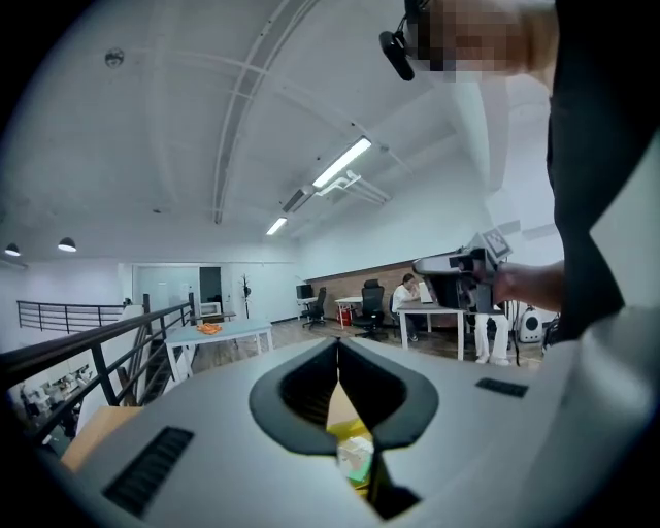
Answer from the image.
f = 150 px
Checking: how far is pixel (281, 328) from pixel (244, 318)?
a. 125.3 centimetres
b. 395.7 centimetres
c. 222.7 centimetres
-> a.
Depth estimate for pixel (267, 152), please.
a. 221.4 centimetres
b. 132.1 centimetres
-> a.
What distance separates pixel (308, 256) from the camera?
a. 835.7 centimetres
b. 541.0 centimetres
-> b.
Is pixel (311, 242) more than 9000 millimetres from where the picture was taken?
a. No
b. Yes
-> a.
